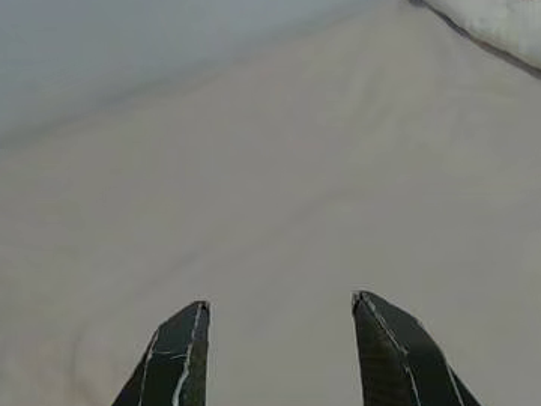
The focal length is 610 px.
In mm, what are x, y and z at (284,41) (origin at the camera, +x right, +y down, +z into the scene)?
(20, -238, 918)

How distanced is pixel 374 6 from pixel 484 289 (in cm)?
55.6

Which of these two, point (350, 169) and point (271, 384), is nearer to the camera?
point (271, 384)

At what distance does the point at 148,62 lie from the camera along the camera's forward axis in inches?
34.26

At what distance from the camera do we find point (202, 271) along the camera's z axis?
60.2cm

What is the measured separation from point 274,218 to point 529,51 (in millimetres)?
370

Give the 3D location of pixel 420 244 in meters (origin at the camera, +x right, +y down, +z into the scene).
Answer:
(0.137, 0.038, 0.574)

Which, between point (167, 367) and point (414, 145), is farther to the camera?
point (414, 145)

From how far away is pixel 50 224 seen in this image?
2.344 ft

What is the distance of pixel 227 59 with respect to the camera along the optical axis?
90.9 cm

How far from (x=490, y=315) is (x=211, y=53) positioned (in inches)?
22.37

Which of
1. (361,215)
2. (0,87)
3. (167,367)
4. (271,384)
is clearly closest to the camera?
(167,367)

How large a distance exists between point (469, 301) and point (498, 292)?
2.5 centimetres

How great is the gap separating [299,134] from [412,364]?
26.25 inches

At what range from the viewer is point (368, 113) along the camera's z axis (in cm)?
75.1

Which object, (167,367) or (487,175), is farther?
(487,175)

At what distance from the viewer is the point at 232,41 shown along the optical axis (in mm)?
904

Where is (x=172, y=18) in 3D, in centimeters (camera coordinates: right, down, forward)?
(-13.7, -25.4, 85.2)

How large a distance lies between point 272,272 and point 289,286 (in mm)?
25

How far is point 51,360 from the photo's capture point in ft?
1.815

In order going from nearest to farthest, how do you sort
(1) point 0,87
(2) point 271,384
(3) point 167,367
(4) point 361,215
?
(3) point 167,367
(2) point 271,384
(4) point 361,215
(1) point 0,87

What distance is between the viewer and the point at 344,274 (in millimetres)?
564

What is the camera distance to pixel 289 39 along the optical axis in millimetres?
920
